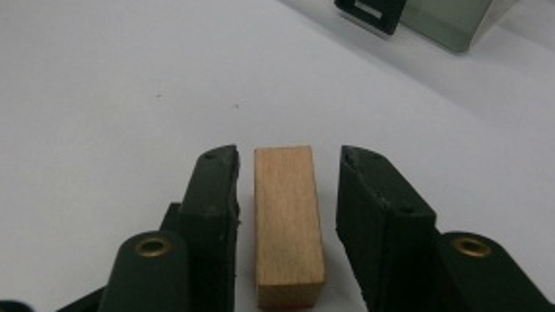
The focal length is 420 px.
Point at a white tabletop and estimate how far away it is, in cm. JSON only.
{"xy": [20, 86], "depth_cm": 15.8}
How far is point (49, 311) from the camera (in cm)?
10.9
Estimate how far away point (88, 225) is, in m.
0.125
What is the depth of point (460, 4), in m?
0.142
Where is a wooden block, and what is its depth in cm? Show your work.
Pixel: (286, 225)
Opposite edges: (255, 227), (319, 227)
Size in pixels = 319 - 255 = 64 px
Actual size ≈ 1.5 cm
Depth = focal length · actual size / size in pixels = 420 · 1.5 / 64 = 9.8 cm
